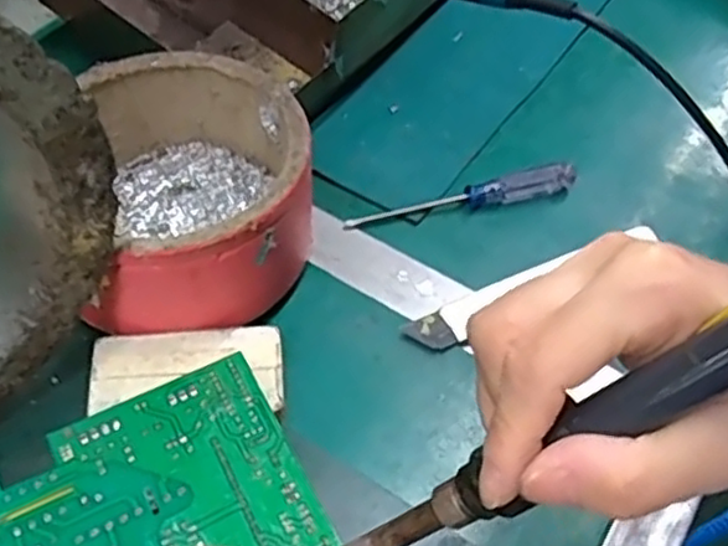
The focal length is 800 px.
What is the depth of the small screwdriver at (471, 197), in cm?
39.1
